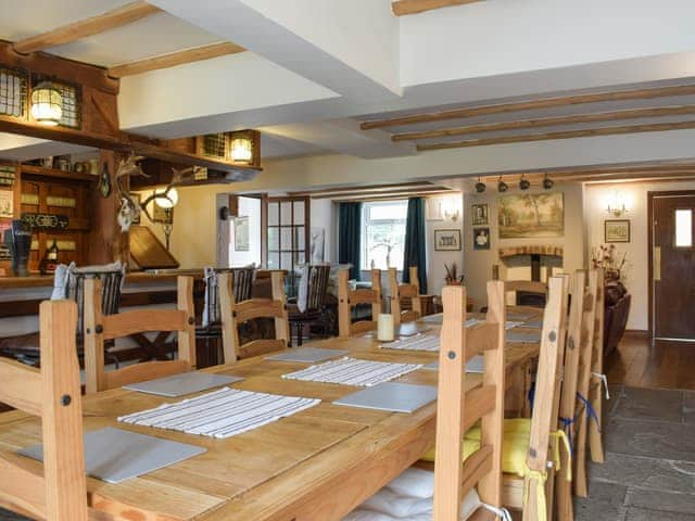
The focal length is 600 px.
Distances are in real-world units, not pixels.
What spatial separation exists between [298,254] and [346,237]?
1.88 m

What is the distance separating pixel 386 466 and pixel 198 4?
5.62 feet

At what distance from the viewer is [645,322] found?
28.7ft

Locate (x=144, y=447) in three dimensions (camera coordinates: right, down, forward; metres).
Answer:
(-0.41, 0.38, 1.21)

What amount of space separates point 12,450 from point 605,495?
2.75 m

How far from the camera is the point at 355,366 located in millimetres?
2168

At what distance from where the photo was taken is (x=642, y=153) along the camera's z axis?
5250 millimetres

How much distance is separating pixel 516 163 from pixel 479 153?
1.23ft

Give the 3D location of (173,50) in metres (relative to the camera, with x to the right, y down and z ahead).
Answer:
(-1.06, -1.28, 3.63)

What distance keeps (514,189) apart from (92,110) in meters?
6.66

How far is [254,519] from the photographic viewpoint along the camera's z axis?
90 centimetres

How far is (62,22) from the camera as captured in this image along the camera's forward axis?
3.13m

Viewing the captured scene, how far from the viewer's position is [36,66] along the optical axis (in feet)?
12.1

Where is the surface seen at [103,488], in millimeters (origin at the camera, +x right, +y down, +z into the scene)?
(-408, 383, 1000)

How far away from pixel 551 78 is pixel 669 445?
7.75ft

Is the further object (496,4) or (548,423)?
(496,4)

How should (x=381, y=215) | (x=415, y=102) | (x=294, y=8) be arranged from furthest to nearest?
(x=381, y=215)
(x=415, y=102)
(x=294, y=8)

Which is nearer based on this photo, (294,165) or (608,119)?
(608,119)

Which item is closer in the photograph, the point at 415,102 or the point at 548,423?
the point at 548,423

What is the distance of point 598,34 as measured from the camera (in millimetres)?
2854

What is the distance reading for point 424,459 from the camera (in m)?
1.94

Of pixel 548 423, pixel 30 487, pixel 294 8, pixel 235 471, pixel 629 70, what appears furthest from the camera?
pixel 629 70

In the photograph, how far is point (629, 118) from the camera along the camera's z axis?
4.65 meters
